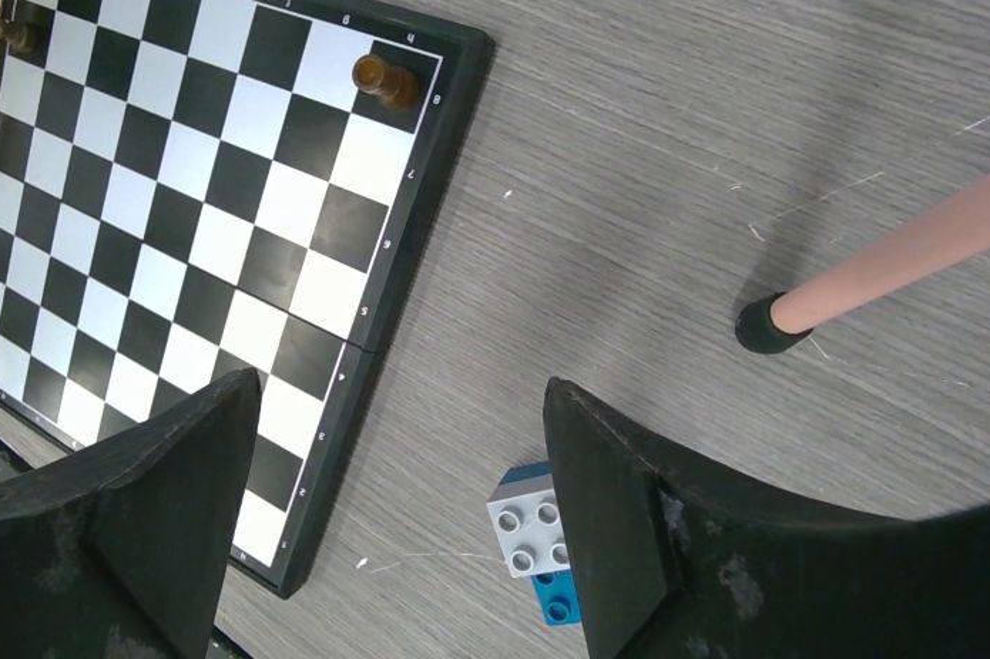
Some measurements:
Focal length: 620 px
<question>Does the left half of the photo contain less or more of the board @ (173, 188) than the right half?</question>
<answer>More.</answer>
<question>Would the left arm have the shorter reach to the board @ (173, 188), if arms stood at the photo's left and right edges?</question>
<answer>Yes.</answer>
